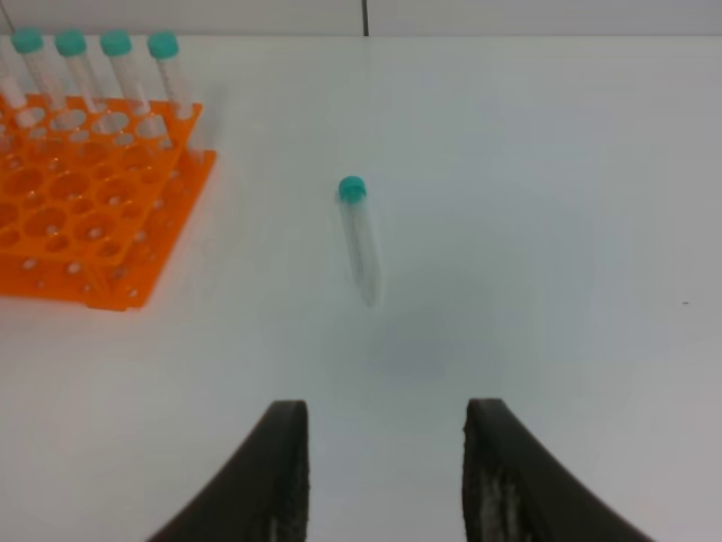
Q: If the gripper closed right now aiming at the teal-green cap seen at (161, 44), on which side of the gripper, from the camera's view, would the teal-green cap seen at (161, 44) be left behind, left or right?
A: Left
Q: Which appears later when sweeping across the photo from left to right, the test tube seen at (352, 189) or the teal-green cap seen at (161, 44)?
A: The test tube
